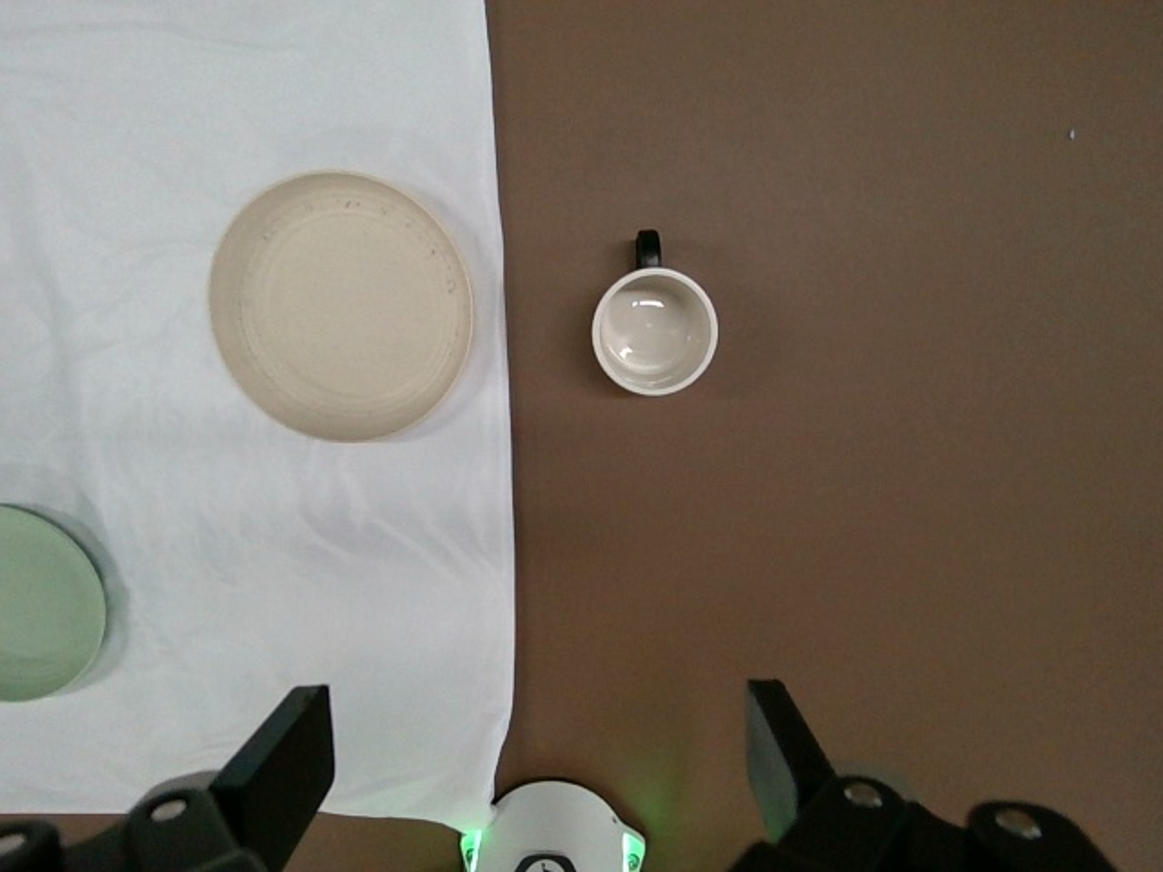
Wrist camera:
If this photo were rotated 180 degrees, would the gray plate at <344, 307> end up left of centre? no
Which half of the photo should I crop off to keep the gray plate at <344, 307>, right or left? right
